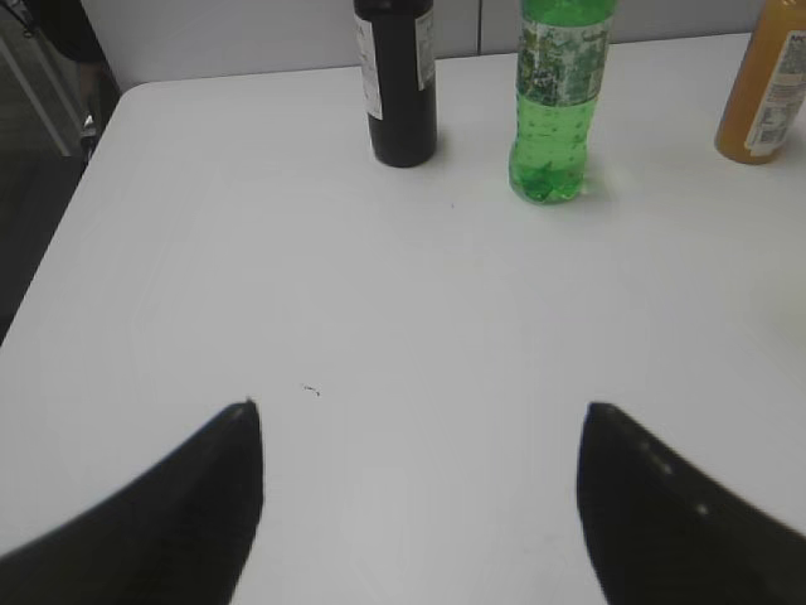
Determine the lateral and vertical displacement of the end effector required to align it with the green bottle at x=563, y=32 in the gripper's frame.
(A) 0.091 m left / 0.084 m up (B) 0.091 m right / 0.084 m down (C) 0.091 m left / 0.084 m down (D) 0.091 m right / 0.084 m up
D
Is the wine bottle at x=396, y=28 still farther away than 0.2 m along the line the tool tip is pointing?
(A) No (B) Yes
B
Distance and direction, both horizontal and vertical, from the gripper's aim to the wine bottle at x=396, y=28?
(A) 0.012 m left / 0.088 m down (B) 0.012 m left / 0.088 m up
B
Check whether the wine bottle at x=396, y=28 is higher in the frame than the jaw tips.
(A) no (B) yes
B
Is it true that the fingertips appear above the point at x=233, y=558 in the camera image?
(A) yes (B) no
A
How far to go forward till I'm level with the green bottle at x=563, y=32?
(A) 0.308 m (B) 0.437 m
A
